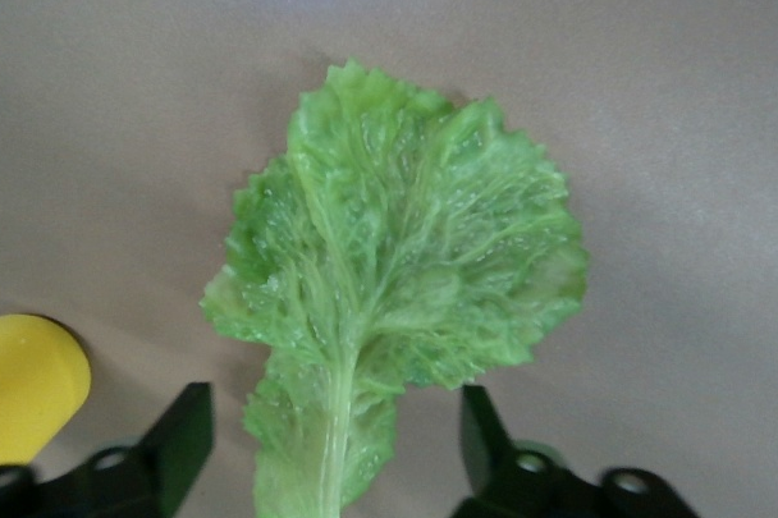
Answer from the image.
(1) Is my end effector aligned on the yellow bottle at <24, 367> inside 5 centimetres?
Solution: no
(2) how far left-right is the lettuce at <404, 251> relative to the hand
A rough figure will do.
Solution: Roughly 2 centimetres to the right for the lettuce at <404, 251>.
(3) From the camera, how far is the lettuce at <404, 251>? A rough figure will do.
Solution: Somewhere near 16 centimetres.
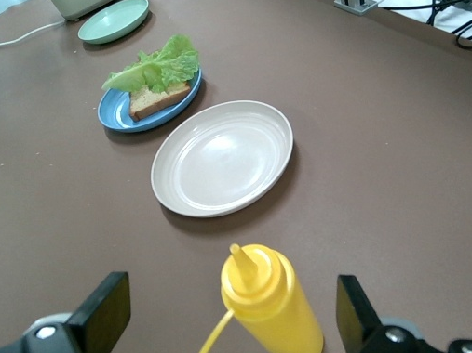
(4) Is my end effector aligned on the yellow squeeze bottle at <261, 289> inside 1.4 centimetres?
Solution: no
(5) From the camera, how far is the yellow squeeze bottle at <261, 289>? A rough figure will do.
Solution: Somewhere near 20 centimetres.
